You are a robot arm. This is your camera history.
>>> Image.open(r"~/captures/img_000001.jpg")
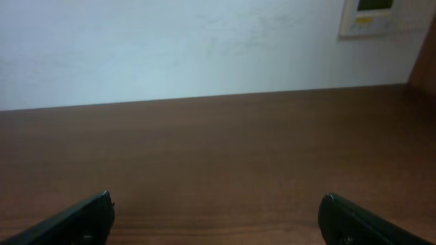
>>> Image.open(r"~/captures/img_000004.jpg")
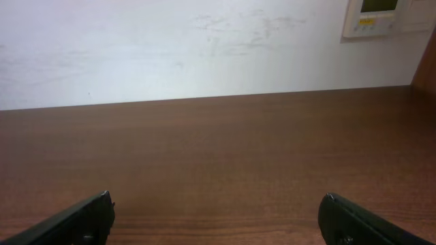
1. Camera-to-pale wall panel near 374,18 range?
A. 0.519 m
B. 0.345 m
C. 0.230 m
A
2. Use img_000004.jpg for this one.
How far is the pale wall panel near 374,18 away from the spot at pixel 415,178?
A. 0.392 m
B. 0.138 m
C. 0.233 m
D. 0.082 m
A
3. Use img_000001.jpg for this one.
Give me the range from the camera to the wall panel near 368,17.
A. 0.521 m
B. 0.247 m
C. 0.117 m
A
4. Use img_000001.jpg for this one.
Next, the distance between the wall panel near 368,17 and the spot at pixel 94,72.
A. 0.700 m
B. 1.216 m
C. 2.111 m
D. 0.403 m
A
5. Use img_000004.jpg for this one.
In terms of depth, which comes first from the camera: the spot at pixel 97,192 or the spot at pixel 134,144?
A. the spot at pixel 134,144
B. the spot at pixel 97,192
B
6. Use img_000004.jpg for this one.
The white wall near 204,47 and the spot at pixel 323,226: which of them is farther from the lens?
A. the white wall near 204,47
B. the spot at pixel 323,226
A
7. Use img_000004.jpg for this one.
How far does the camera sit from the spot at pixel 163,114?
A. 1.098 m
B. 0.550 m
B
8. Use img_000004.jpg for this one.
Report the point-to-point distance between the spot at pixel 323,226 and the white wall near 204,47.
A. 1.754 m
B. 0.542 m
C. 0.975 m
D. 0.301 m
B
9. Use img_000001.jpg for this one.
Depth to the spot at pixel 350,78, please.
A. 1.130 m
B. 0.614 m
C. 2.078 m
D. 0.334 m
B
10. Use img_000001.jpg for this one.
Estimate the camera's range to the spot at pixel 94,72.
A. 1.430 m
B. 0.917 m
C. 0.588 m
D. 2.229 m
C
